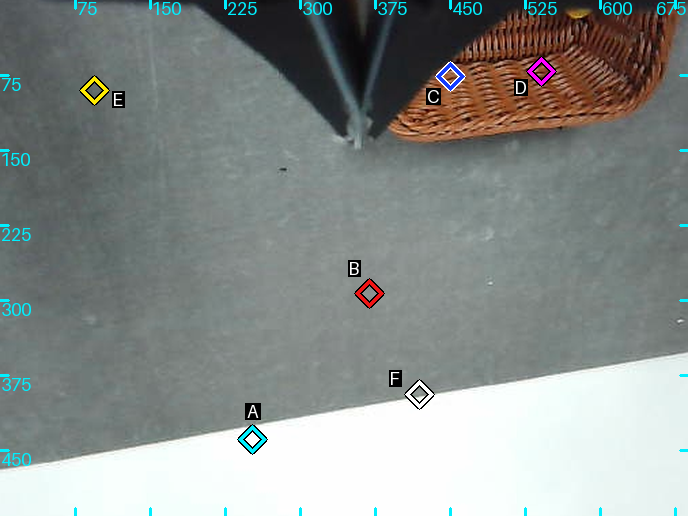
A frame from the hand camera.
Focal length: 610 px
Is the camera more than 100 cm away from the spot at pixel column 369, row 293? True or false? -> false
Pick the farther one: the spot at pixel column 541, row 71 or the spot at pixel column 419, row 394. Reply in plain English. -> It's the spot at pixel column 419, row 394.
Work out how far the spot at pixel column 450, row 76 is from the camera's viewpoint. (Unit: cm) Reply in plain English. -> I'd estimate 43.1 cm.
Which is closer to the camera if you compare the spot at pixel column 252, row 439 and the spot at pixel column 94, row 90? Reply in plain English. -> The spot at pixel column 94, row 90 is closer.
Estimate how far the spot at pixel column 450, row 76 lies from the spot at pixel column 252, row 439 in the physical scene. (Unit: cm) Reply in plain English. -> Close to 40.0 cm.
